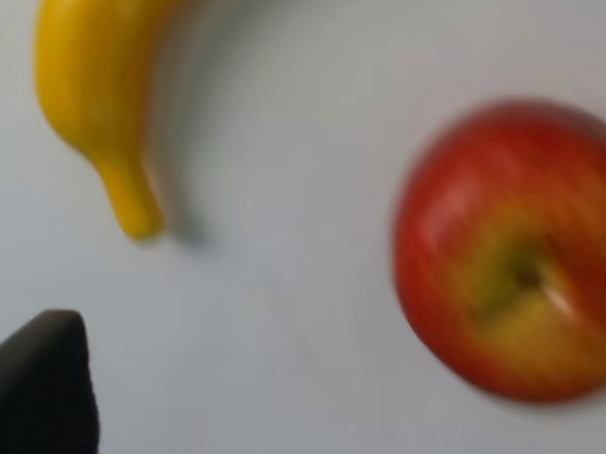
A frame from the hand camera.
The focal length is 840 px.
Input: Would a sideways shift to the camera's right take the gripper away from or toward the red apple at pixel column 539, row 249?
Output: toward
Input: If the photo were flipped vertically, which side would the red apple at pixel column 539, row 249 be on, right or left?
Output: right
